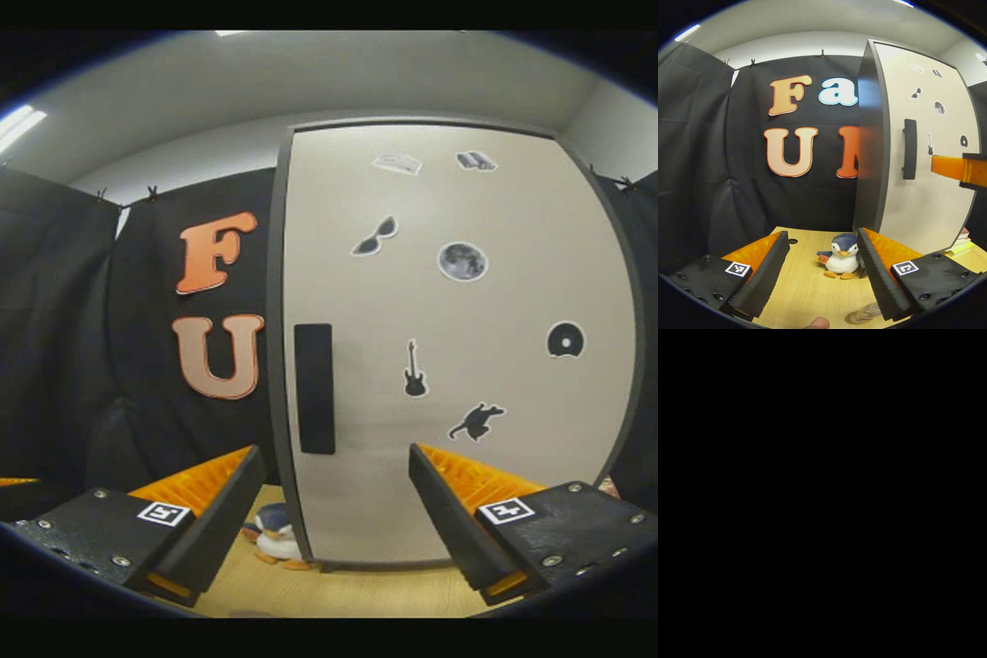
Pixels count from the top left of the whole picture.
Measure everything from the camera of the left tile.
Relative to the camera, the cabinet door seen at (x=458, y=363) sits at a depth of 283 mm.
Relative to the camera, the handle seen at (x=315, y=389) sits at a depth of 311 mm.
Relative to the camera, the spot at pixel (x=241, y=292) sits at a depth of 943 mm.
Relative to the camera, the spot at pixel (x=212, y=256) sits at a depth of 965 mm.
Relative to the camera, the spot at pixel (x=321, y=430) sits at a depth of 308 mm.
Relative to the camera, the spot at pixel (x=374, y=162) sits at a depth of 330 mm.
